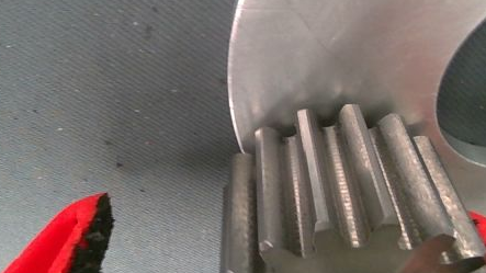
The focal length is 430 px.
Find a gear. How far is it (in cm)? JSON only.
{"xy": [354, 249], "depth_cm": 6.8}
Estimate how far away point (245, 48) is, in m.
0.08
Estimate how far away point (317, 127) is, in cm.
8.5
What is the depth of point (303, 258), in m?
0.07
